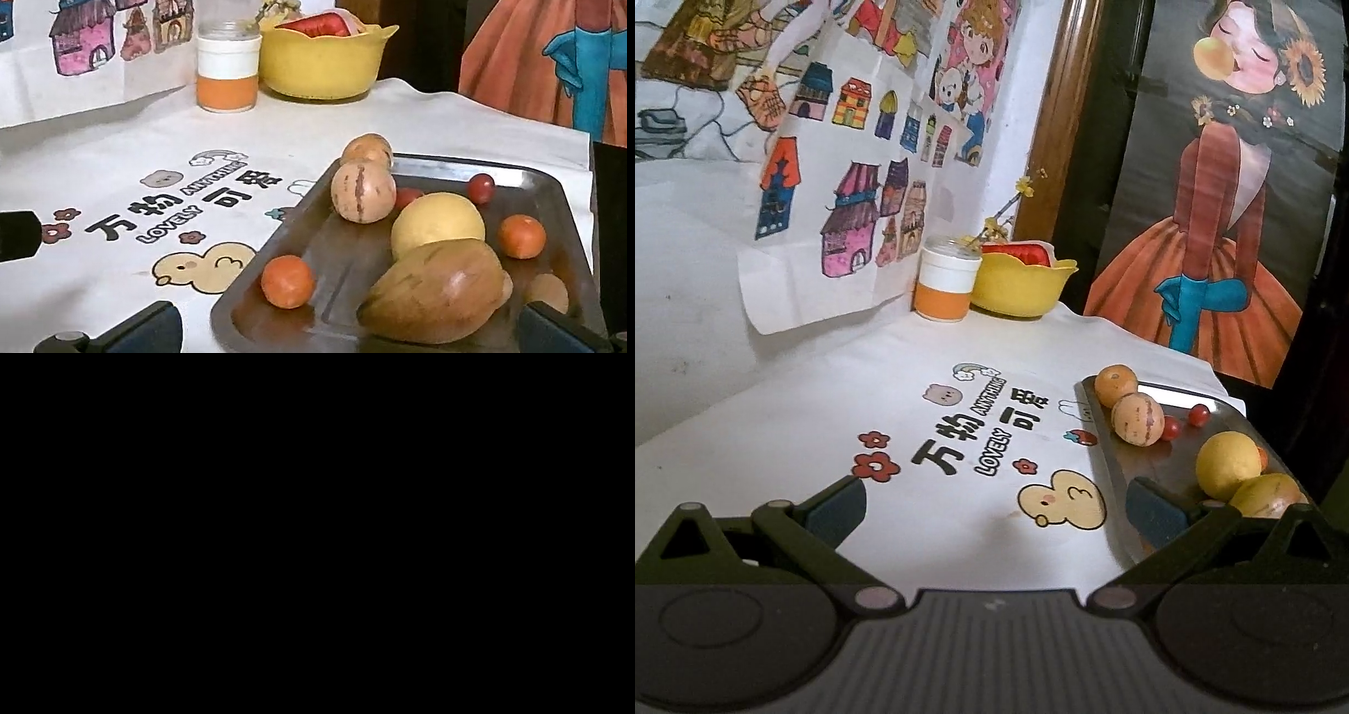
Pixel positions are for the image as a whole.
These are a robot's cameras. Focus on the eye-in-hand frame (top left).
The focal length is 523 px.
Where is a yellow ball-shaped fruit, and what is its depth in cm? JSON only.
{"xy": [438, 223], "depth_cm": 29.5}
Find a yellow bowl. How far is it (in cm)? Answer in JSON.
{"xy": [323, 63], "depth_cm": 66.2}
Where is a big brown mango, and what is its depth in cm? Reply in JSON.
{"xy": [434, 293], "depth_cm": 24.2}
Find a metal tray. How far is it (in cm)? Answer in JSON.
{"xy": [560, 202], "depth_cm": 40.3}
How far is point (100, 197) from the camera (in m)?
0.39
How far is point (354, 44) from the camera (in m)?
0.66
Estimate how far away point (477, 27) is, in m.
0.97
